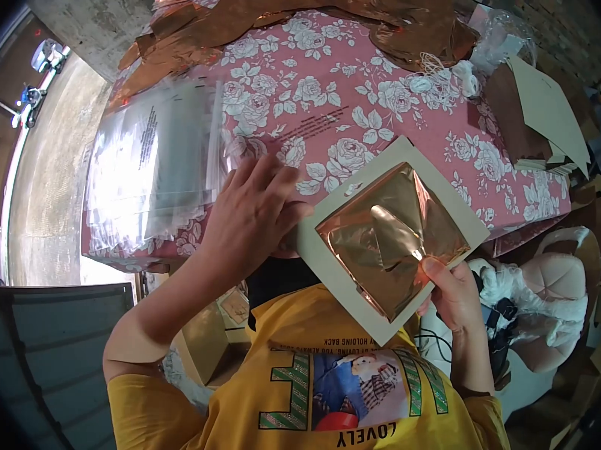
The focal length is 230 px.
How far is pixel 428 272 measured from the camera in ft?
0.75

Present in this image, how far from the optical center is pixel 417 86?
0.26 metres

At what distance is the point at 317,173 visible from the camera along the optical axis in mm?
268

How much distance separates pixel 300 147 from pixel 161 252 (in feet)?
0.76

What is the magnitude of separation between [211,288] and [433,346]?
25.34 inches

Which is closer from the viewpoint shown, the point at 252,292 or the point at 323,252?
the point at 323,252

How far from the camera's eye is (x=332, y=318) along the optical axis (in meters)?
0.28

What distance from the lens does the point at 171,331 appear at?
198mm

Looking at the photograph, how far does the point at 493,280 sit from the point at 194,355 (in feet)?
3.52

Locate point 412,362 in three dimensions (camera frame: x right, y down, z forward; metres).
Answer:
(0.113, 0.143, 0.185)

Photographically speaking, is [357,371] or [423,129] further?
[423,129]

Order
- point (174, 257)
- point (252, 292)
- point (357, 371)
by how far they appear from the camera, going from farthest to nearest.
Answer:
1. point (252, 292)
2. point (174, 257)
3. point (357, 371)

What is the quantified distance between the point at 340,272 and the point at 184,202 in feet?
0.69

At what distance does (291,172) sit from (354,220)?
85 millimetres

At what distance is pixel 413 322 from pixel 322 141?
0.41m

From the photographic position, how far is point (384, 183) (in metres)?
0.25

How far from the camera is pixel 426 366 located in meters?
0.18

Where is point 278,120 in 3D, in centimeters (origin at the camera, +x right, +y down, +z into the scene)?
(-2.9, -13.8, 28.1)

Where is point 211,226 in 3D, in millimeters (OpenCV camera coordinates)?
(-84, 2, 207)

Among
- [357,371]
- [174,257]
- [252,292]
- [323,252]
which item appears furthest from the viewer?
[252,292]

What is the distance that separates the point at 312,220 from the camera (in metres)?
0.26

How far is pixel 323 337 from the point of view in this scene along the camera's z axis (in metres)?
0.26

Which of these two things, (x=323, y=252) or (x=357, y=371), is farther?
(x=323, y=252)
